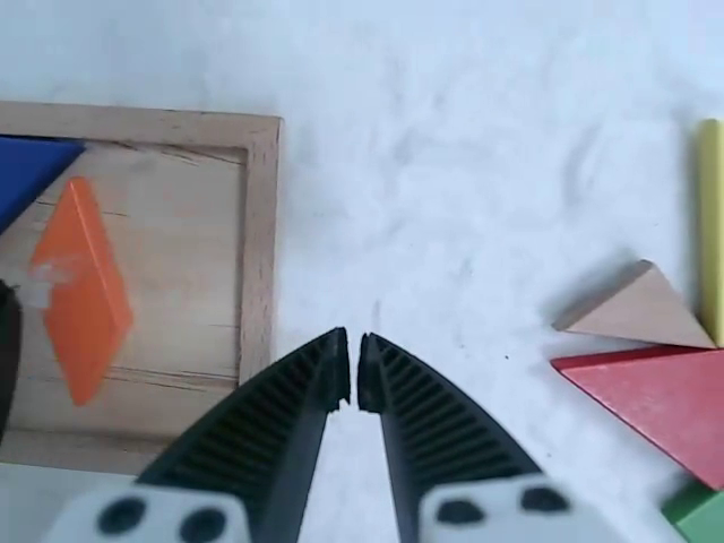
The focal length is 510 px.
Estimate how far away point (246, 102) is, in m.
0.156
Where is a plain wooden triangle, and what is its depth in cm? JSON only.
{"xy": [639, 311], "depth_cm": 15.1}
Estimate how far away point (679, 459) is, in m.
0.161
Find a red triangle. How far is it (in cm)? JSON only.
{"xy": [662, 401], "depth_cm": 15.7}
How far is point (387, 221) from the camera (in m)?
0.160
